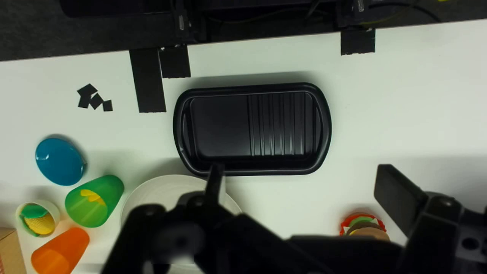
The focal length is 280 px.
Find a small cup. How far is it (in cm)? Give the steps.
Position in the image: (53, 211)
Edges: (18, 207), (56, 226)
Size in the image = √((56 - 18)² + (226 - 207)²) = 42 px
True size ≈ 8.4 cm
Depth = focal length · true size / size in the image = 280 · 8.4 / 42 = 56.0 cm
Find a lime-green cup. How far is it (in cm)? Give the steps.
Position in the image: (92, 200)
Edges: (87, 182), (106, 220)
Size in the image = √((106 - 87)² + (220 - 182)²) = 42 px
True size ≈ 7.4 cm
Depth = focal length · true size / size in the image = 280 · 7.4 / 42 = 49.3 cm
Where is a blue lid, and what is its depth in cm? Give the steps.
Position in the image: (58, 156)
Edges: (40, 142), (78, 180)
Size in the image = √((78 - 40)² + (180 - 142)²) = 54 px
True size ≈ 9.8 cm
Depth = focal length · true size / size in the image = 280 · 9.8 / 54 = 50.8 cm
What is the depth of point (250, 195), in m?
0.521
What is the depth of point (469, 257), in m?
0.115
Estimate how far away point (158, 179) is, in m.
0.498
